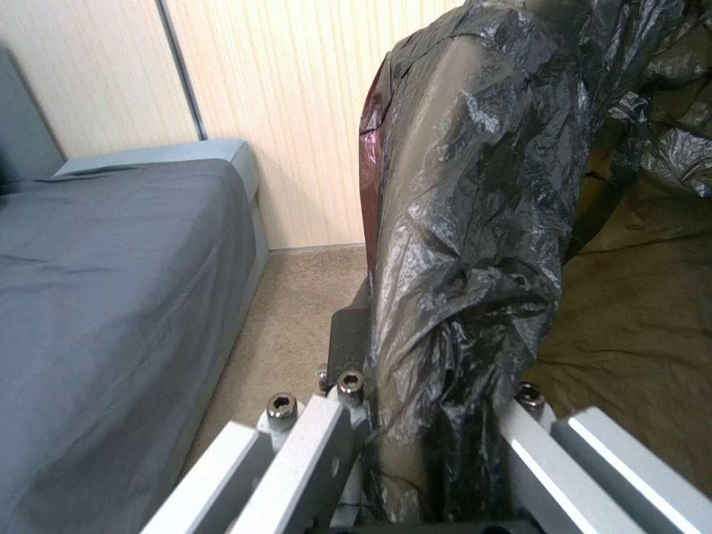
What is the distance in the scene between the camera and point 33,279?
2.013 ft

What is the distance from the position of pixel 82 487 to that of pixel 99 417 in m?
0.06

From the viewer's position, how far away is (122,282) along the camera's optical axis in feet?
1.89

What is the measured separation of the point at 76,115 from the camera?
95.9 centimetres

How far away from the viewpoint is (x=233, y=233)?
0.81m

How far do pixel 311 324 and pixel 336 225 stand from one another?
247 millimetres

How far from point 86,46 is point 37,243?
0.39 meters

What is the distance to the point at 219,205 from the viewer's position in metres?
0.77

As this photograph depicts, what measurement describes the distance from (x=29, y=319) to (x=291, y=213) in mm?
630

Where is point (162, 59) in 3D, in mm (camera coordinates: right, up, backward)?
(-461, 379, -849)

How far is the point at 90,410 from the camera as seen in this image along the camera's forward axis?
1.511 ft

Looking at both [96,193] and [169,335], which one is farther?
[96,193]

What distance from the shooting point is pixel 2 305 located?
1.896ft

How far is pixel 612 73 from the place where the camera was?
12.1 centimetres

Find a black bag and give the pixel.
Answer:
(475, 223)

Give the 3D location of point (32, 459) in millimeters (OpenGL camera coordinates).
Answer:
(-365, -158, -402)

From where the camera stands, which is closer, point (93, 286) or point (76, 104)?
point (93, 286)

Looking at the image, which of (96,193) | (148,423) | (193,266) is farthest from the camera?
(96,193)
